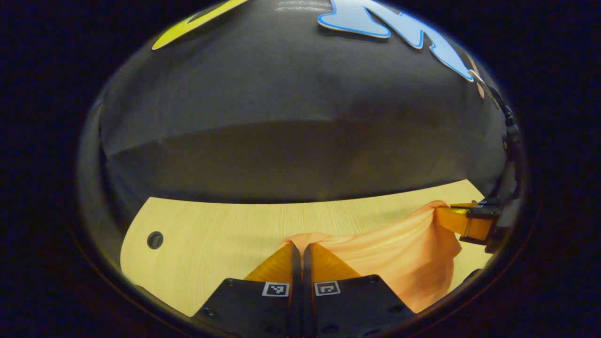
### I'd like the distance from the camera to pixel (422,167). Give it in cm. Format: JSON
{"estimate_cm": 28.1}

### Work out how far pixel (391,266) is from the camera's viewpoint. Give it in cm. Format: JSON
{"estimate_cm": 13.5}

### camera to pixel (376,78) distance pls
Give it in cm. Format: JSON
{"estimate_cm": 17.4}

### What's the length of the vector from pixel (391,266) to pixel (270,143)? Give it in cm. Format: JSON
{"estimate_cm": 27.9}

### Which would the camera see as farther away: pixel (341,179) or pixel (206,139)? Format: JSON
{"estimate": "pixel (341,179)"}

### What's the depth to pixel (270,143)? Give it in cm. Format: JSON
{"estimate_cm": 23.3}

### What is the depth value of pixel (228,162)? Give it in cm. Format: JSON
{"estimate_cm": 24.8}

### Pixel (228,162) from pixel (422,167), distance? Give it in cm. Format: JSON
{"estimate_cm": 43.3}

